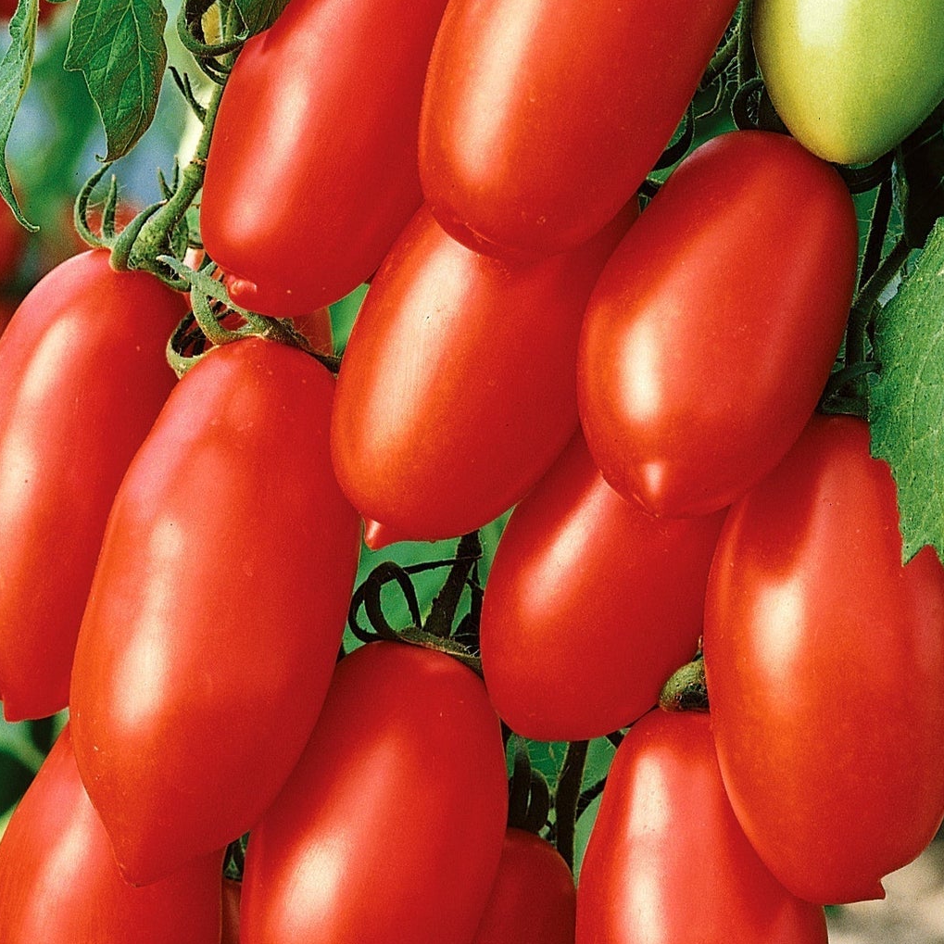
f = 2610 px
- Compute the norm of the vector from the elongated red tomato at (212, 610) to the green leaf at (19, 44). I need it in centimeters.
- 9.0cm
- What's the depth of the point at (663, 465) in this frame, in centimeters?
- 36.1cm
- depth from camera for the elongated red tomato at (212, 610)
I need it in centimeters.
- 38.5cm
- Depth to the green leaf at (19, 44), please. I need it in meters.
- 0.391m
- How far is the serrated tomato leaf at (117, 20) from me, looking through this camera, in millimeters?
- 384mm
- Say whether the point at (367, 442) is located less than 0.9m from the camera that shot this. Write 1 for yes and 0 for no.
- 1
